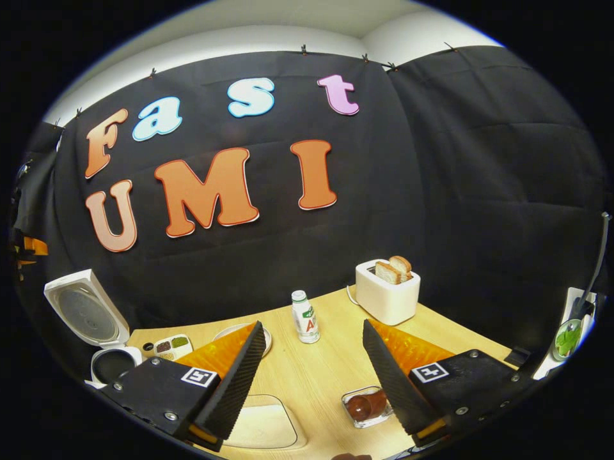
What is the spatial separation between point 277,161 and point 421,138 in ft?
2.433

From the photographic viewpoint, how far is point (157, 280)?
0.667m

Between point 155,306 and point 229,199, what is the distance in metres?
0.665

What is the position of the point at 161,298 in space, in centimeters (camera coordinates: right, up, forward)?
(-64.0, -33.3, 68.3)

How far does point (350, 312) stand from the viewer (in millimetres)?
647

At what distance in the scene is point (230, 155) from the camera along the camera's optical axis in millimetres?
661

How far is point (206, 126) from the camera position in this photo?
0.611 meters

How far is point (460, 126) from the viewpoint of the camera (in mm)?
615

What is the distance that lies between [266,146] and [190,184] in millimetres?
321

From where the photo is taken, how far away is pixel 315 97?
2.288 feet

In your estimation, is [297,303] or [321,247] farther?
[321,247]

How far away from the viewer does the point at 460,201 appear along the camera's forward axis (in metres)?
0.723

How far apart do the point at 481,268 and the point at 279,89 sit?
48.27 inches

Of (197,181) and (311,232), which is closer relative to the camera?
(197,181)

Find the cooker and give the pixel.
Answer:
[97, 332]

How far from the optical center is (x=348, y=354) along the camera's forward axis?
1.465 feet

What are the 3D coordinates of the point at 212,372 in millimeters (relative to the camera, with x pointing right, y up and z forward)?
(-46, -77, 67)
